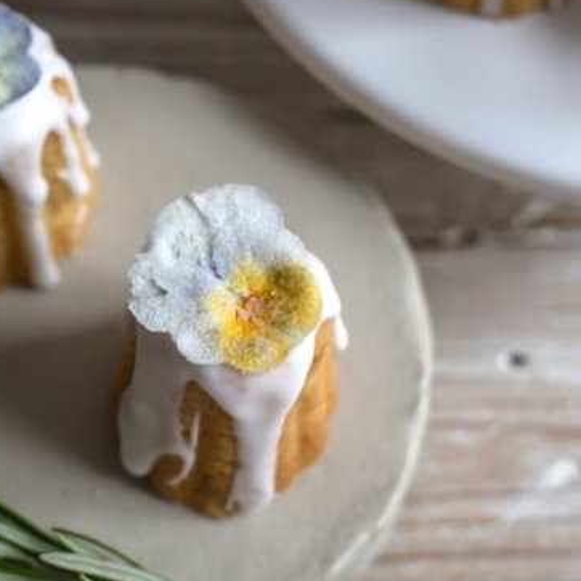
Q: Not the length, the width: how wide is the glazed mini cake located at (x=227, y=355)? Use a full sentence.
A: The glazed mini cake located at (x=227, y=355) is approximately 1.7 inches in width.
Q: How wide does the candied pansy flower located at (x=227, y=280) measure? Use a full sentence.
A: In reality, the candied pansy flower located at (x=227, y=280) is 1.5 inches wide.
